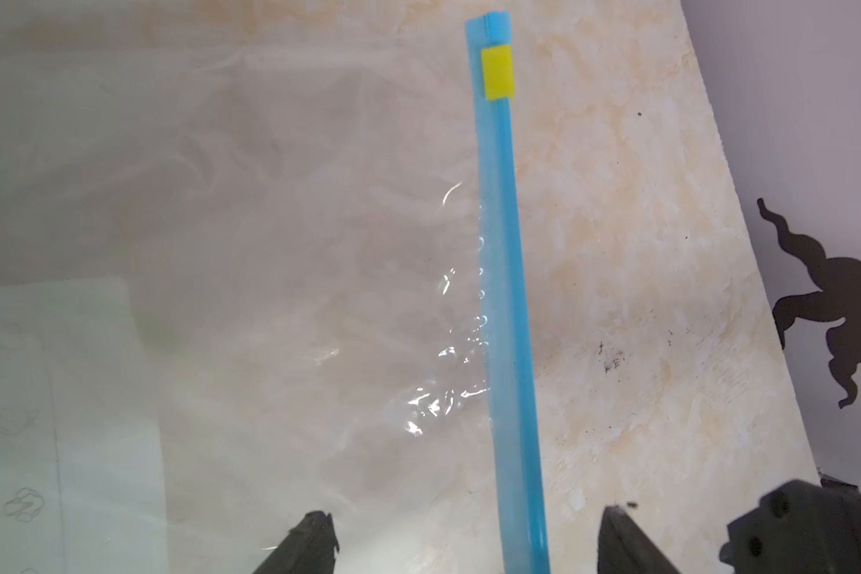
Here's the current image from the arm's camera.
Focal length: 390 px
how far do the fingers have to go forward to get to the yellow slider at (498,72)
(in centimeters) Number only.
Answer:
8
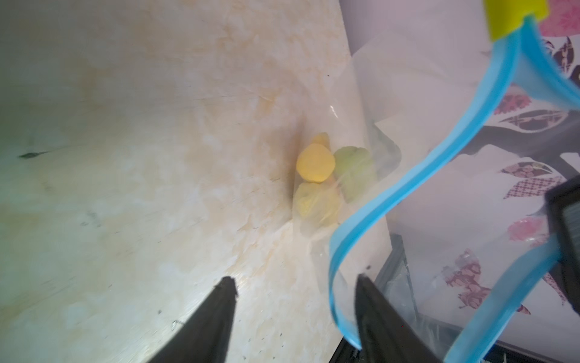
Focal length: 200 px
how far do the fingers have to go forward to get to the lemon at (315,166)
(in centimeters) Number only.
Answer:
21
